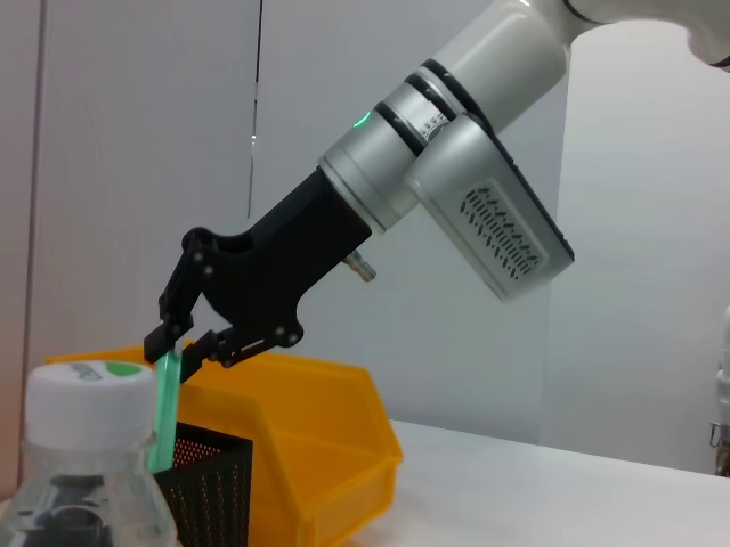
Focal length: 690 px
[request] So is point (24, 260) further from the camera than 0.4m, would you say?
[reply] Yes
